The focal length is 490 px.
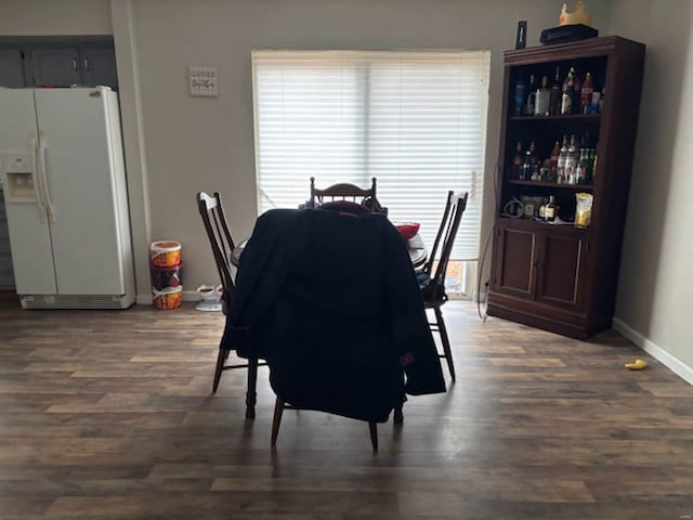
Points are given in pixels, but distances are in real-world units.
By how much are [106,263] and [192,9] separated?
1.97 meters

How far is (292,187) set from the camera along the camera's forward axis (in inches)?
151

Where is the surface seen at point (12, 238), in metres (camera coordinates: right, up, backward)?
(-2.44, 0.15, -3.60)

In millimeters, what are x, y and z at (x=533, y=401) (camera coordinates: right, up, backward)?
(925, -699, -2434)

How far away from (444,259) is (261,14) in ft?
7.69

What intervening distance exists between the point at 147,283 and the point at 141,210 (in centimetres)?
58

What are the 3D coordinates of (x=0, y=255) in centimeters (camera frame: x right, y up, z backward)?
(-287, 4, -408)

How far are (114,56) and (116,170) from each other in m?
1.01

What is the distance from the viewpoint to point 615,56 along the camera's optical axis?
2.86m

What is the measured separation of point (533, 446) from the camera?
6.77 ft

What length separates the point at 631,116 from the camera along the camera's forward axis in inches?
121

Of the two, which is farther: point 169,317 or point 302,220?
point 169,317

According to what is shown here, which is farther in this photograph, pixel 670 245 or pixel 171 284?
pixel 171 284

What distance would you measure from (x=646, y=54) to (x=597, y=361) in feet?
6.25

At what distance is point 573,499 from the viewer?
1758mm

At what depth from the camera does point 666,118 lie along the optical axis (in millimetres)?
2891

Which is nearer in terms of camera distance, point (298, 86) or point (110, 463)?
point (110, 463)

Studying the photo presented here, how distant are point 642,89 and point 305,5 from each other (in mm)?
2332

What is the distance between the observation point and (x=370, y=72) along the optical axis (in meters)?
3.65

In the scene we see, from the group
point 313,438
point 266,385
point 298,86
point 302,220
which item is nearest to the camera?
point 302,220

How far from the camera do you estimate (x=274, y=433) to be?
6.72ft

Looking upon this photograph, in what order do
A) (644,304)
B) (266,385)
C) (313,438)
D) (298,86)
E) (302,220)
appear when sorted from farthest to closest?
(298,86)
(644,304)
(266,385)
(313,438)
(302,220)

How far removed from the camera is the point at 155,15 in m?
3.58
